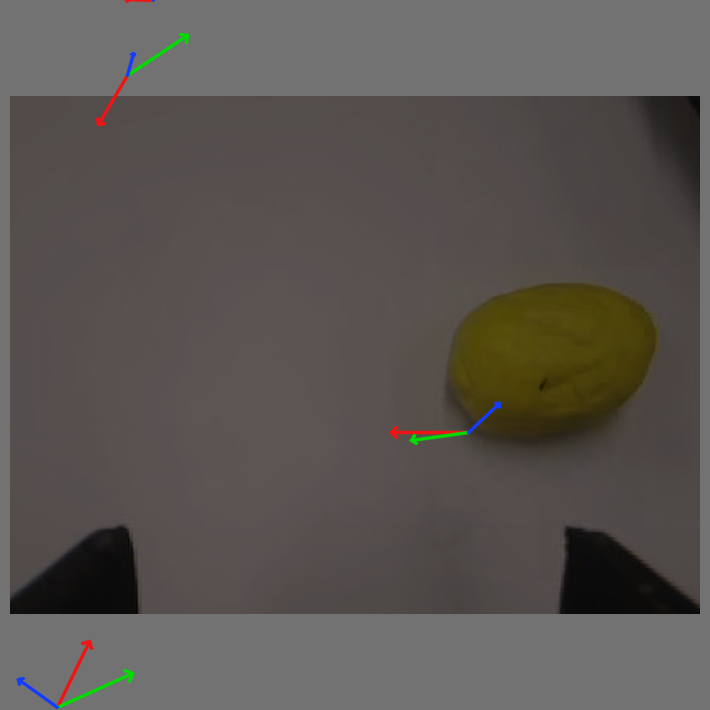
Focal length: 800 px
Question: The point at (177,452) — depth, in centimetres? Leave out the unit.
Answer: 35.8

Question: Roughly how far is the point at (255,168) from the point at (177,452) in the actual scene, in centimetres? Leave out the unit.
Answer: 14.6

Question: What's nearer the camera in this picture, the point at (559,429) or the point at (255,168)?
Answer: point at (559,429)

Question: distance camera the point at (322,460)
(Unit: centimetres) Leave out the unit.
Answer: 35.7

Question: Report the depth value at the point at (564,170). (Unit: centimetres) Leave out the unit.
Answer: 40.0

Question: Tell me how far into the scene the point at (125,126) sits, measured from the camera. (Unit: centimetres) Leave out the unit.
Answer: 40.8

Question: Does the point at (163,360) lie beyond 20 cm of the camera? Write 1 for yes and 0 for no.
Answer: 1

